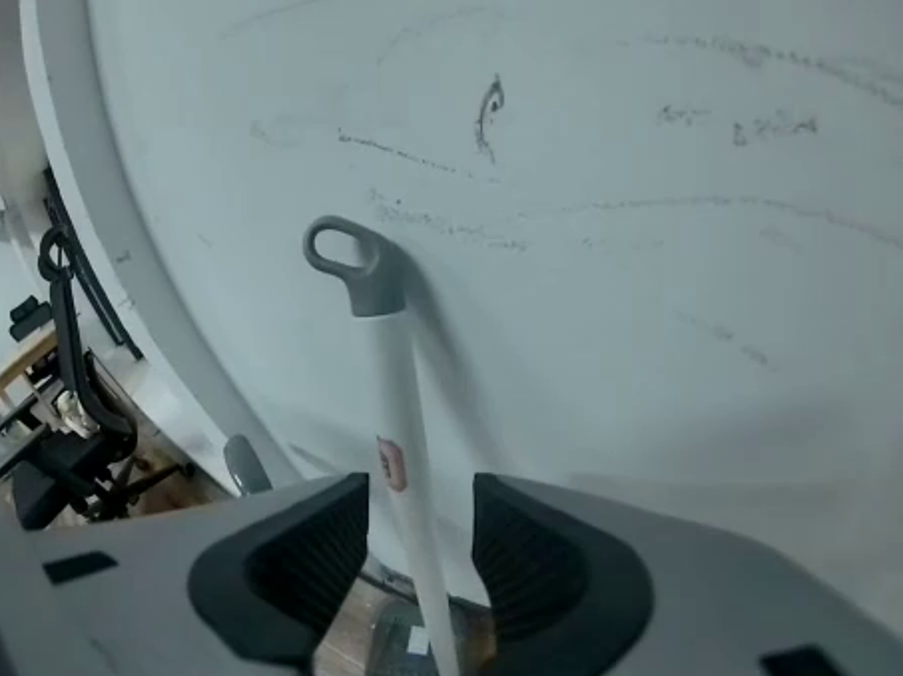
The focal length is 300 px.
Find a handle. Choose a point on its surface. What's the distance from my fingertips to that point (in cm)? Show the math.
Where the fingertips would meet: at (394, 468), depth ≈ 10.7 cm
Handle: at (375, 286), depth ≈ 11.6 cm
Forward = object depth − fingertip depth = 11.6 − 10.7 = 0.9 cm
Right of the fingertips ≈ -0.8 cm
Down from the fingertips ≈ -6.9 cm
Distance = √(forward² + right² + down²) = √(0.9² + (-0.8)² + (-6.9)²) = 7.0 cm
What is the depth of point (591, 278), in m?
0.085
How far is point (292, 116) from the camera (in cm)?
9.9
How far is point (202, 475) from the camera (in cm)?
106.7
